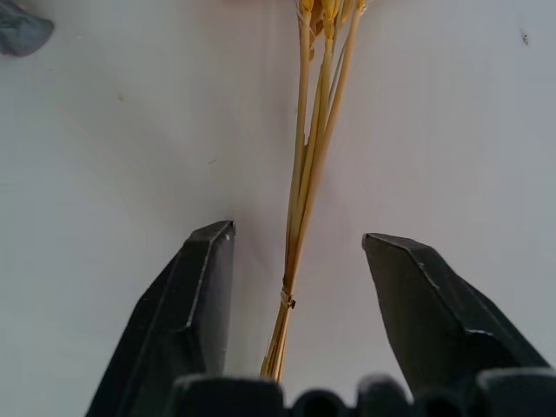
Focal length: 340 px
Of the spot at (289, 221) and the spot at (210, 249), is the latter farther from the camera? no
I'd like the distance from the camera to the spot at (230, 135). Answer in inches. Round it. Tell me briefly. 4 in or so.
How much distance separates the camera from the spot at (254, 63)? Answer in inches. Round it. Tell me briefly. Estimated at 4 in.
